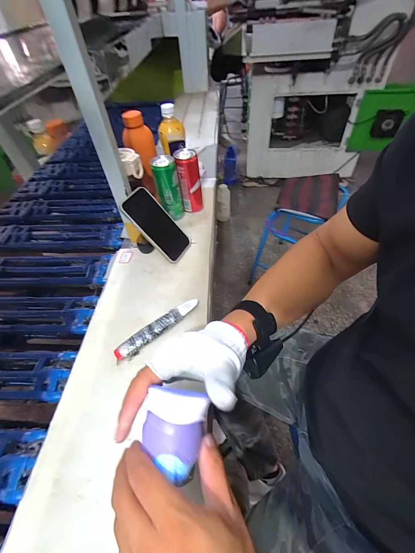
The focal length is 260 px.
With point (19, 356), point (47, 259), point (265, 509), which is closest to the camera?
point (265, 509)

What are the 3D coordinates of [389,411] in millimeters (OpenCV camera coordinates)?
(184, 137, 261)

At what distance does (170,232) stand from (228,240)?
1103mm

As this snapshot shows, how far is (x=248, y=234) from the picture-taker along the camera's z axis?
167.5cm

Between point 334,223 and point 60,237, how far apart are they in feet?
2.394

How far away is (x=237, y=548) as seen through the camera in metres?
0.181

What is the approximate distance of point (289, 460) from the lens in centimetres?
90.3

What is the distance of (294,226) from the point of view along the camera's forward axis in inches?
58.68

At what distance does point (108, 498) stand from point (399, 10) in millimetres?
2089

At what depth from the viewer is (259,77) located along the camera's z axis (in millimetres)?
1562

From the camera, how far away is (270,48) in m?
1.402

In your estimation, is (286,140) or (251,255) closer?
(251,255)

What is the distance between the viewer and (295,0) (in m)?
1.284

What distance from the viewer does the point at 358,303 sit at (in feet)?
4.052

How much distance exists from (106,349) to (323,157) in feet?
6.264

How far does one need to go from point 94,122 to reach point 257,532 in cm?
73.0

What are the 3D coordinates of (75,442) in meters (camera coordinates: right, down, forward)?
(-0.180, 0.227, 0.352)

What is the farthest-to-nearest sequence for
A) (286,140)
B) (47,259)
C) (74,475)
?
(286,140) → (47,259) → (74,475)

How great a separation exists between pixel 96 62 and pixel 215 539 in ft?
5.938

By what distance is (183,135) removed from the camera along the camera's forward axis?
2.094ft

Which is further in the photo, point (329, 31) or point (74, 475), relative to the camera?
point (329, 31)

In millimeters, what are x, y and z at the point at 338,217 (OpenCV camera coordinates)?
(186, -84, 371)
